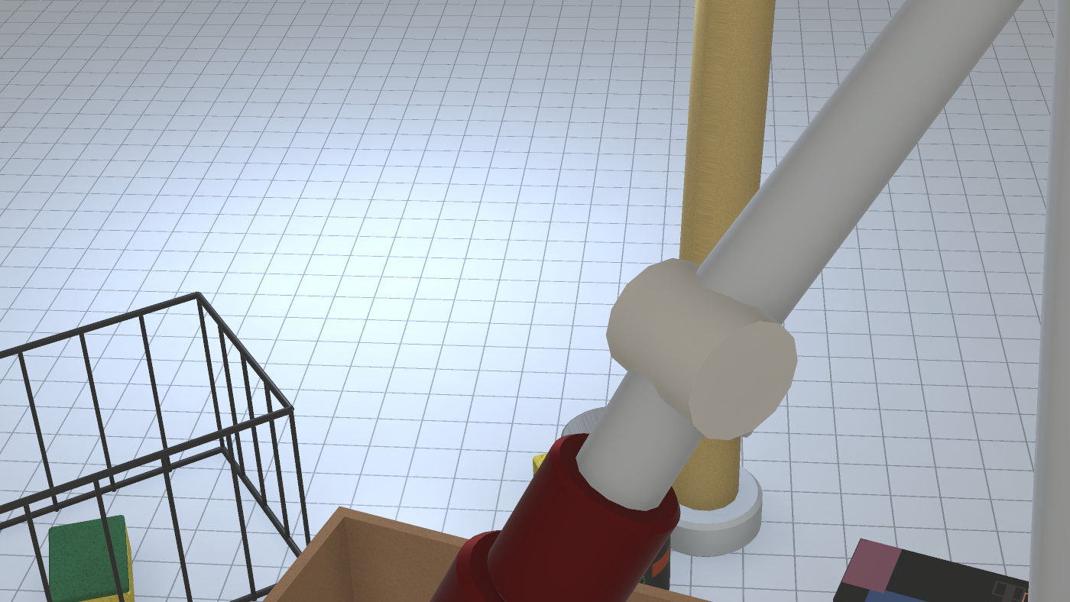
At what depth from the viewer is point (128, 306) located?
1.714 metres

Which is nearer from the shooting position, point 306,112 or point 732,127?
point 732,127

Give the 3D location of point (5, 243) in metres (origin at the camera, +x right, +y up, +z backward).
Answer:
(-0.584, 0.064, -1.834)

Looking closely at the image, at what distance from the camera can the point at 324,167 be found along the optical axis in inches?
77.37

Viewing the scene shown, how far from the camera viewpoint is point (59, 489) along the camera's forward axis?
1.186 m

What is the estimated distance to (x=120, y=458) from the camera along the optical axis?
1.494 m

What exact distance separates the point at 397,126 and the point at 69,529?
83.5cm

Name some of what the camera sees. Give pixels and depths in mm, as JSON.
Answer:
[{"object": "sponge", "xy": [89, 561], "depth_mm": 1317}]

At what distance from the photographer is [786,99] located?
82.07 inches

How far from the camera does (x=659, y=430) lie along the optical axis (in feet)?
2.162

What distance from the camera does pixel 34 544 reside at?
3.926 feet

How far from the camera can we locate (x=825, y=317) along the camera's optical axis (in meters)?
1.657

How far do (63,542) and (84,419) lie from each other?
229 mm

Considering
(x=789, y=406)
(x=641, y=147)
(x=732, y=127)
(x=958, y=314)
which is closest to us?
(x=732, y=127)

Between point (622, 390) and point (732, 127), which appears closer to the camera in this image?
point (622, 390)

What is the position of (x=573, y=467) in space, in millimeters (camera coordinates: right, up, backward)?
(16, -69, -683)

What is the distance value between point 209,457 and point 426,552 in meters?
0.354

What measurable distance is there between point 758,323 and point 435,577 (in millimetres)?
641
